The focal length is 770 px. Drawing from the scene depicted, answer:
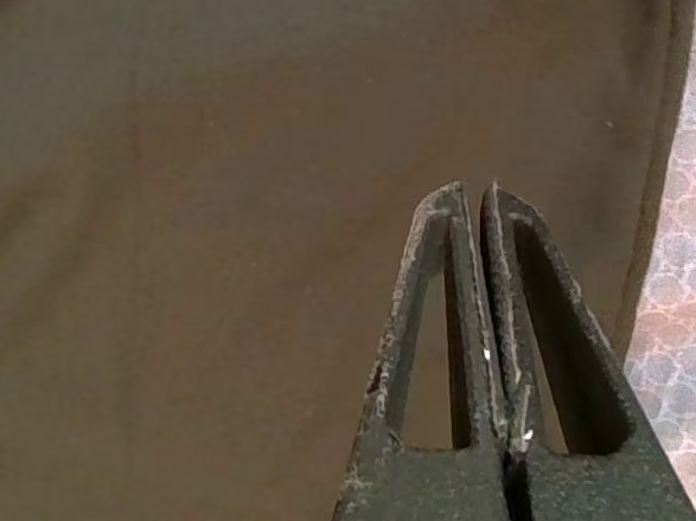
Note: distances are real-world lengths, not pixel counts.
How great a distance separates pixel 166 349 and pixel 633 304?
11.1 centimetres

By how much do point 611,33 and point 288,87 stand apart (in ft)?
0.224

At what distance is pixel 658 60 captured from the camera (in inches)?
5.81

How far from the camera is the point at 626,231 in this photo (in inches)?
6.39

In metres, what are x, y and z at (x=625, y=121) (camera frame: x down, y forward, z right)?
(-0.029, 0.153, 0.058)

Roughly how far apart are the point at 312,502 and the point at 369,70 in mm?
112

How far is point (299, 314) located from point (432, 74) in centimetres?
6.4

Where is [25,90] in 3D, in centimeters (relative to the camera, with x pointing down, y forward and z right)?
(-3.8, 17.4, -7.1)

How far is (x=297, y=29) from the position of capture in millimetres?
159

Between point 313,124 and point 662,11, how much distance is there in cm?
7.6

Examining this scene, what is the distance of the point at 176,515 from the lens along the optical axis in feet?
0.696

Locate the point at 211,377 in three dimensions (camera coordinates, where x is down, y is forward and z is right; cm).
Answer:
(2.8, 19.3, -3.3)

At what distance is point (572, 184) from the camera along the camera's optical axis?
0.162 m

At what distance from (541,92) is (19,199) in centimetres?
12.2

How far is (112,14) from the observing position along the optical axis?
0.166 meters

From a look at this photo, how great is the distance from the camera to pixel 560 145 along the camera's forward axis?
0.521ft

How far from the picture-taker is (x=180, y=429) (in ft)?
0.657

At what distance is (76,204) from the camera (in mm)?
182
